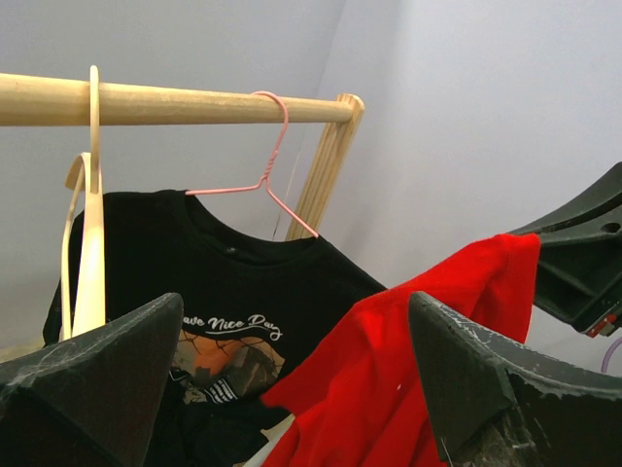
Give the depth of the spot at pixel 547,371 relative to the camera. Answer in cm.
7 centimetres, roughly.
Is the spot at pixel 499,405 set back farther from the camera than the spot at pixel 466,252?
Nope.
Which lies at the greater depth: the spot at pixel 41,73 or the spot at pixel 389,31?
The spot at pixel 389,31, it's more distant.
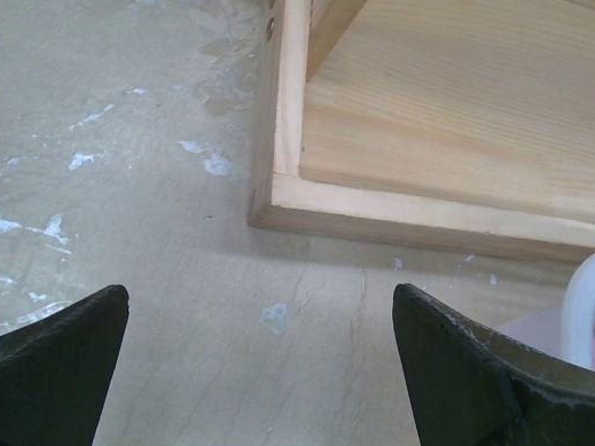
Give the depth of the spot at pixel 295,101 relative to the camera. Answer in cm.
22 centimetres, roughly.
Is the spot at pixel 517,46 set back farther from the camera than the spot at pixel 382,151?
Yep.
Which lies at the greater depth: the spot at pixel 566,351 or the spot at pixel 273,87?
The spot at pixel 273,87, it's more distant.
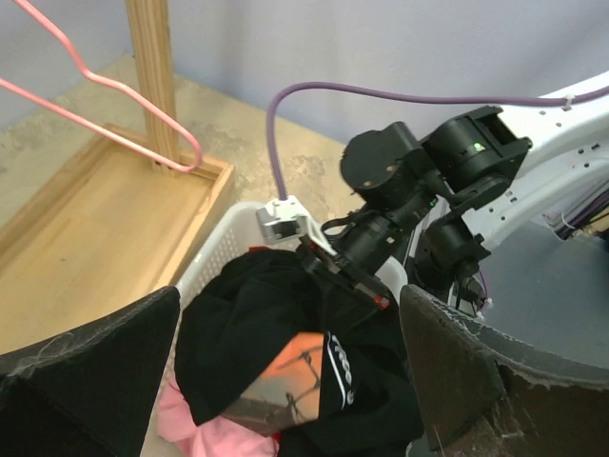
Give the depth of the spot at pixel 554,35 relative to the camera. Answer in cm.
58 centimetres, roughly.
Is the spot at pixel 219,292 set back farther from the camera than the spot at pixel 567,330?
Nope.
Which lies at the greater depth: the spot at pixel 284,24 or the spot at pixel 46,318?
The spot at pixel 284,24, it's more distant.
